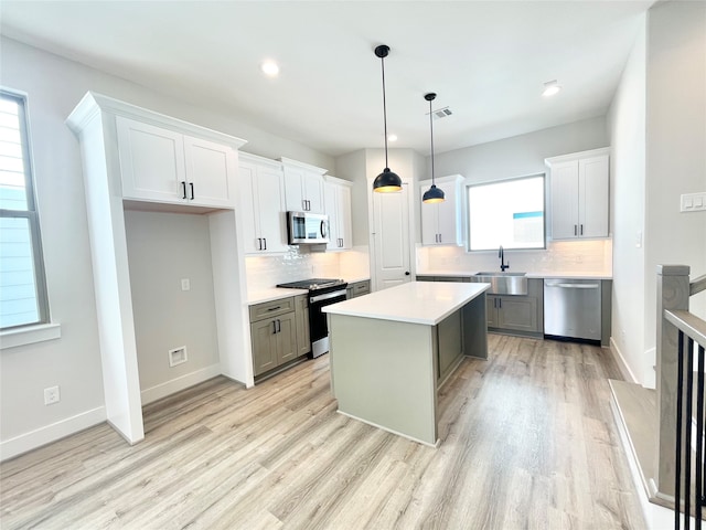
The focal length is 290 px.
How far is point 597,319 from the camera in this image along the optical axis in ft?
12.3

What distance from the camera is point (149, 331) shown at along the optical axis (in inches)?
113

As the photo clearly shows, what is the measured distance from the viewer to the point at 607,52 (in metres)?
2.61

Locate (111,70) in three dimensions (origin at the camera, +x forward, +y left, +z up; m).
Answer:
(2.54, 2.08, 1.68)

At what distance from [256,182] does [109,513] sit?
302cm

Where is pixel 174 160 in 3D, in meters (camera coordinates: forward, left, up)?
(2.52, 1.53, 0.89)

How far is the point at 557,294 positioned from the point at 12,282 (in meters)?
5.56

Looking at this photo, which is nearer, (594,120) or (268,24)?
(268,24)

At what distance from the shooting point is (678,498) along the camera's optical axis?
1.17m

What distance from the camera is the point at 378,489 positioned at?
1.72 metres

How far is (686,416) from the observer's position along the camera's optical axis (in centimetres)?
119

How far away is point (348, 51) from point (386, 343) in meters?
2.40

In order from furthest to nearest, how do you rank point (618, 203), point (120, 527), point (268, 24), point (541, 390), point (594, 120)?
point (594, 120), point (618, 203), point (541, 390), point (268, 24), point (120, 527)

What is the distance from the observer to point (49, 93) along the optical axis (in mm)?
2299

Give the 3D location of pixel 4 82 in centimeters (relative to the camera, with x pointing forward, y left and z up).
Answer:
(212, 251, 132)

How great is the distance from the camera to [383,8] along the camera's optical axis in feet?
6.65

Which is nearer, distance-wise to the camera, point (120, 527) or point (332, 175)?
point (120, 527)

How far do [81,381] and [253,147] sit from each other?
301cm

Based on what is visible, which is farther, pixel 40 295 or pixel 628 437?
pixel 40 295

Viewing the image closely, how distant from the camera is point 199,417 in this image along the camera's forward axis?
101 inches

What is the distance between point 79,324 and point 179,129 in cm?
183

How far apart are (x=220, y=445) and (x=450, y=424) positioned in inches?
69.3

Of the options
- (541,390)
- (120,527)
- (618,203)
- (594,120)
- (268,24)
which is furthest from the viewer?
(594,120)
